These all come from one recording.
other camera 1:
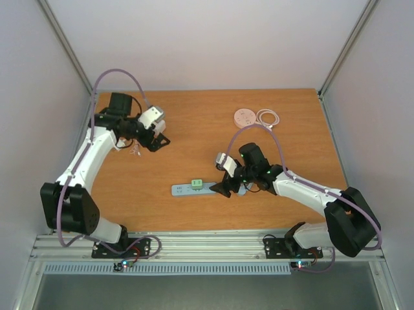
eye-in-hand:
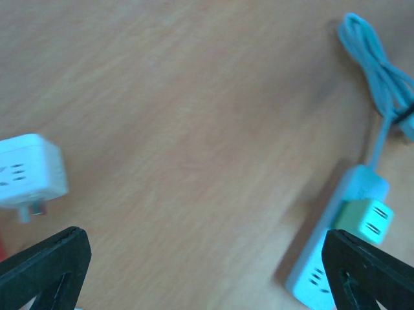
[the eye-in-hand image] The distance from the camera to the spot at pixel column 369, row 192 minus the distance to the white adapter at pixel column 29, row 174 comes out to 63 millimetres.
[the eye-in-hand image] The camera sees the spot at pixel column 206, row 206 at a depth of 296 millimetres.
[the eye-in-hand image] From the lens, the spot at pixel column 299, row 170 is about 322 millimetres away.
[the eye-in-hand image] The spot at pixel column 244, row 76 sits 351 millimetres from the camera.
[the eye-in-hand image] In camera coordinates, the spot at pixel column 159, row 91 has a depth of 330 millimetres.
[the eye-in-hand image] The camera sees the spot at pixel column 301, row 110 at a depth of 346 millimetres.
